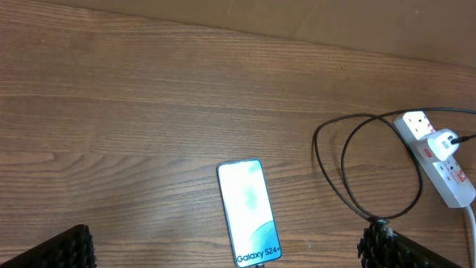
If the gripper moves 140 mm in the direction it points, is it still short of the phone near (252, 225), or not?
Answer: yes
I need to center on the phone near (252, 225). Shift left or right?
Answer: right
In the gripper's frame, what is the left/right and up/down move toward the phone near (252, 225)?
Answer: 50 mm to the right, 214 mm down
